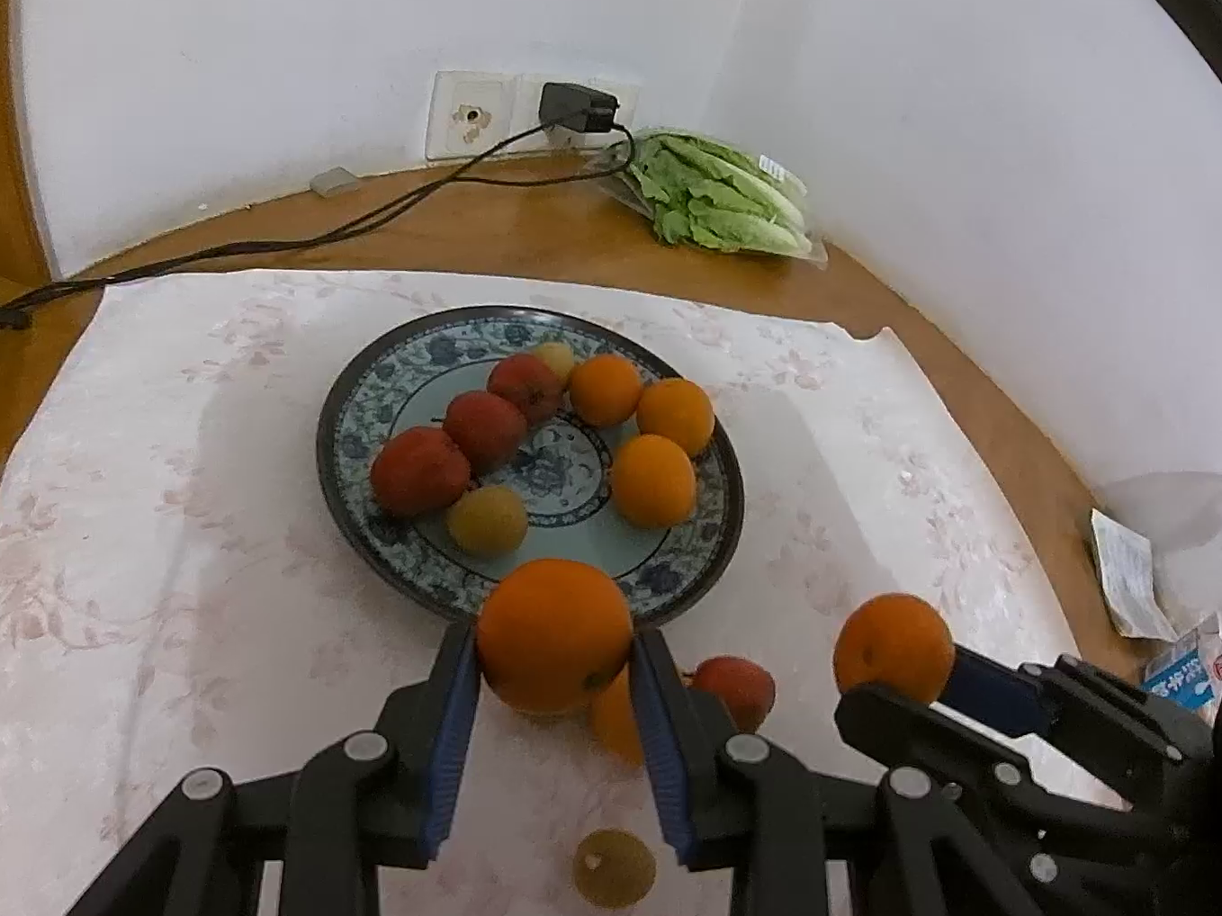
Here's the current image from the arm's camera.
Would the small pale yellow fruit seen at (489, 516) take up less of the picture if it were relocated to the charger seen at (574, 107)'s position? yes
Is the white floral cloth seen at (169, 606) less or more of a hazard to an arm working on the left side of the view than to one on the right? more
In a re-render with exponential distance fog, which would show stronger contrast, the charger seen at (574, 107) or the small pale yellow fruit seen at (489, 516)? the small pale yellow fruit
To back away from the blue patterned plate seen at (404, 379), should the gripper move toward the right or left side of the image? right
